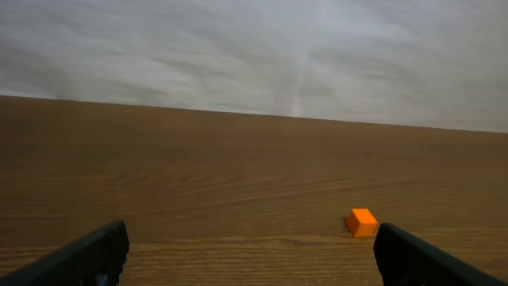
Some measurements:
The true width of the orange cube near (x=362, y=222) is 3.8 centimeters.
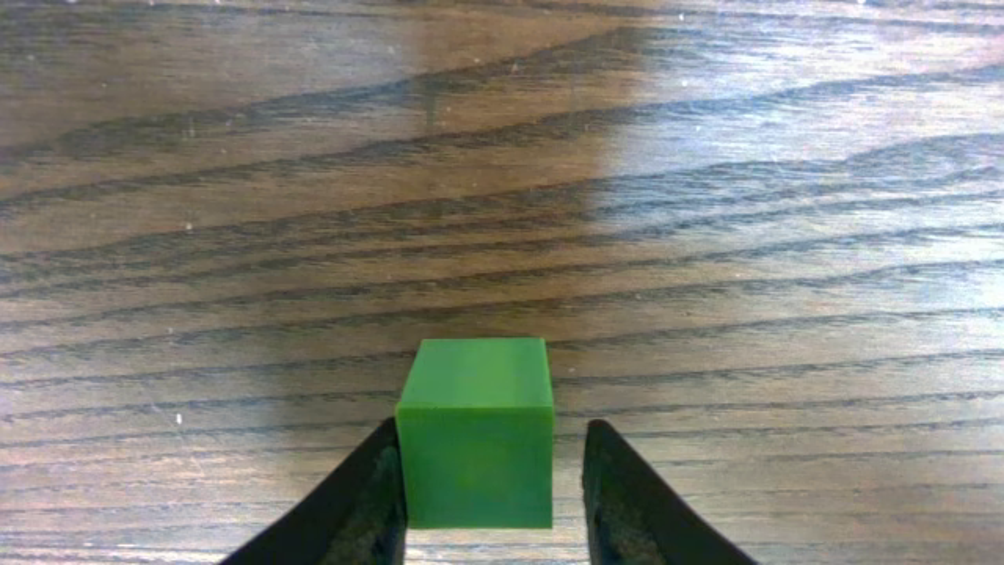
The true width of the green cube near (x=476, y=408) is 2.4 centimeters.
